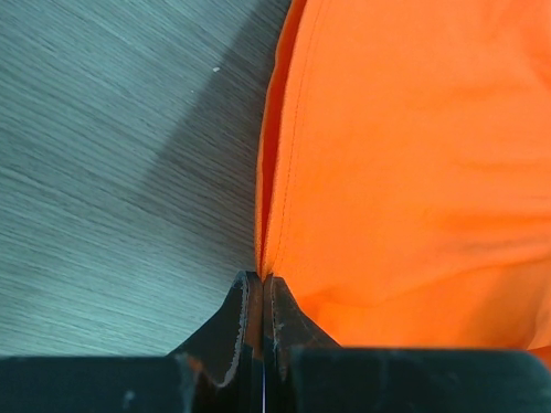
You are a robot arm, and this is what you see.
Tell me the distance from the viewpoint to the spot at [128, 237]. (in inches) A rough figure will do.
It's about 9 inches away.
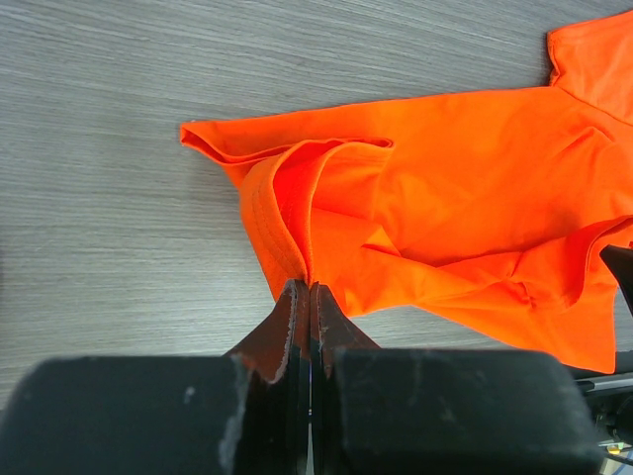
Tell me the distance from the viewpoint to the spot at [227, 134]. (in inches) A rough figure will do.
It's about 11 inches away.
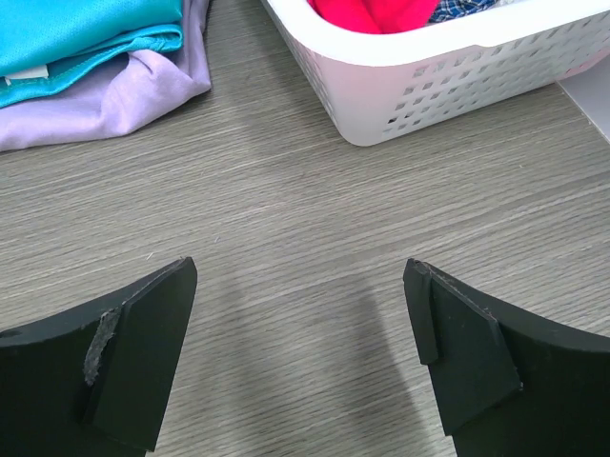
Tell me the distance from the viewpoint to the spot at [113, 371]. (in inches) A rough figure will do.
It's about 4 inches away.
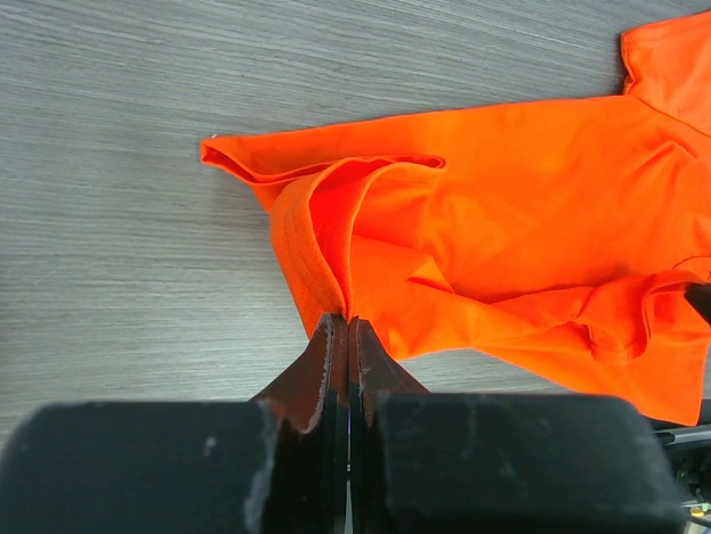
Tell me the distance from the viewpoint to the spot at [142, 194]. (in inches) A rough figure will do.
It's about 11 inches away.
